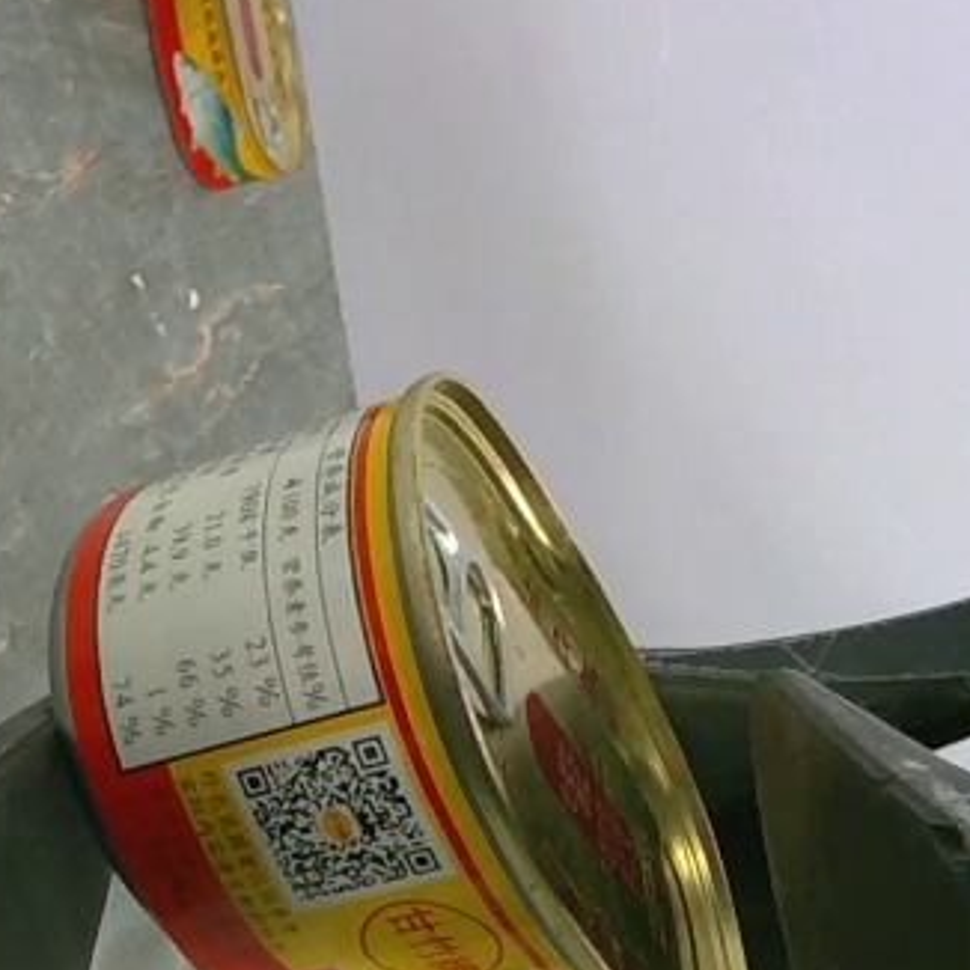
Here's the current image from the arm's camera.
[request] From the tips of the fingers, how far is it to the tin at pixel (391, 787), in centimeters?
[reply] 4.2 cm from the fingertips.
